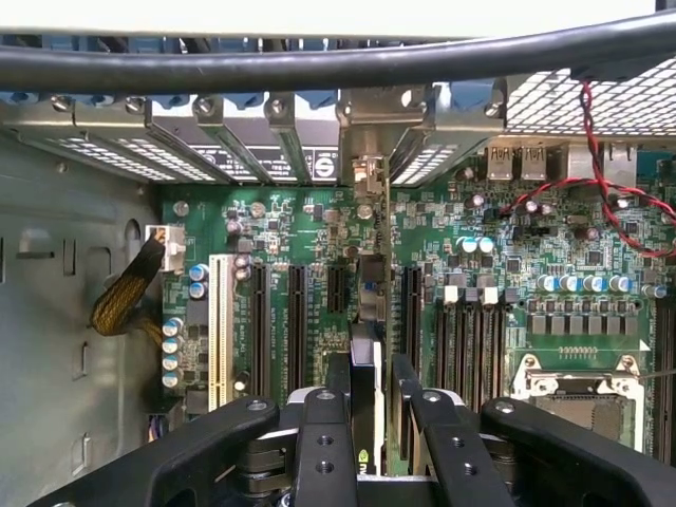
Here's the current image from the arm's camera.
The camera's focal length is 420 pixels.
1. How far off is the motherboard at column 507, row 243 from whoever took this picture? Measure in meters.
~0.229 meters
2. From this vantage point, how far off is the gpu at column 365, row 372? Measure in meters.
~0.142 meters
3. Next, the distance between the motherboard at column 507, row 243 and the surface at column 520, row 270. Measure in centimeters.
~1.7 centimeters
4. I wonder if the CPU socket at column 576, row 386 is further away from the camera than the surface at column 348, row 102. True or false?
true
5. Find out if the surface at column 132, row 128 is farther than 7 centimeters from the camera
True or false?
true
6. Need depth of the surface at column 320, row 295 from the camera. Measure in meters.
~0.229 meters
